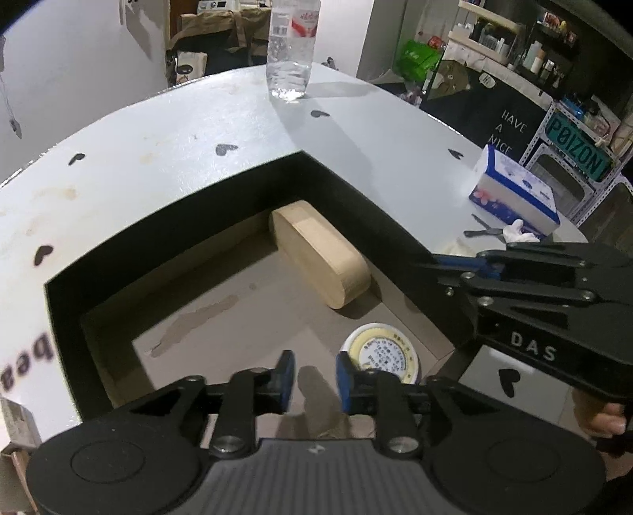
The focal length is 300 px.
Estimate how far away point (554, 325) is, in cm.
8.6
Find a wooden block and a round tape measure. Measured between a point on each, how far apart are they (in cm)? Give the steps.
Wooden block: at (330, 263), depth ≈ 18.1 cm
Round tape measure: at (376, 346), depth ≈ 18.2 cm
Gap in the image plane ≈ 5.9 cm
Depth gap = 18.2 - 18.1 = 0.1 cm
Distance = sqrt(gap in the image plane^2 + depth gap^2) = sqrt(5.9^2 + 0.1^2) = 5.9 cm
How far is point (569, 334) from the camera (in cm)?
7.4
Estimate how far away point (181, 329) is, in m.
0.185
